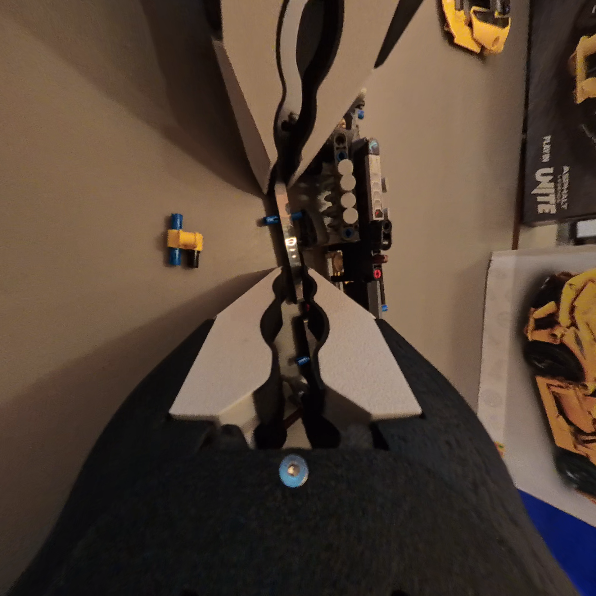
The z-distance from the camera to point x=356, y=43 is 9.4 centimeters.
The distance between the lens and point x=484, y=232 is 28.8 centimeters.
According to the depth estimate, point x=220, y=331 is 9.0 centimeters from the camera.
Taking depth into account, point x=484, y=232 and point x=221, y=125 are 30.1 centimeters apart.
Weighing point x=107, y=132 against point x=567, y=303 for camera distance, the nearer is point x=107, y=132.
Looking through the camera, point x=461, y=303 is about 27.1 centimeters away.
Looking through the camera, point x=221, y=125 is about 12.8 centimeters away.
